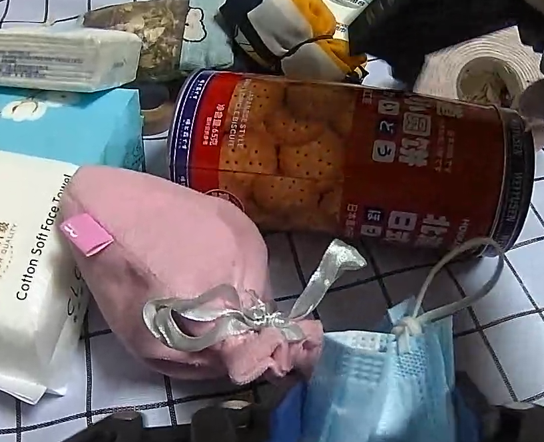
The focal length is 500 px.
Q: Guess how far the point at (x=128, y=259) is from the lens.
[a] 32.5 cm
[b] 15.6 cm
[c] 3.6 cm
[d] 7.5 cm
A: b
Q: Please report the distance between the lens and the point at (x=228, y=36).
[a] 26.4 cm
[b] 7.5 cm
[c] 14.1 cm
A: a
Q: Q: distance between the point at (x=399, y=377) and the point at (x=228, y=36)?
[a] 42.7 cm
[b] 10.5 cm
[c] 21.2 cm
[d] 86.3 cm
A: c
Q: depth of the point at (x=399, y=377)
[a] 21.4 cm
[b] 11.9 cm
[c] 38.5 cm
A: b
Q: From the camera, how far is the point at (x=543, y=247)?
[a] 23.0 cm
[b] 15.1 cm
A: a
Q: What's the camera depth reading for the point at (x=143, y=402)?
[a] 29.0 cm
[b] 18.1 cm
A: b
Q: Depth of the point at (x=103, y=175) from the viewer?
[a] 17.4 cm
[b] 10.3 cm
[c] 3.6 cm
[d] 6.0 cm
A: a
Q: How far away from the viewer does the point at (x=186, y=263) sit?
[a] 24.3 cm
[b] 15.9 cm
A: b
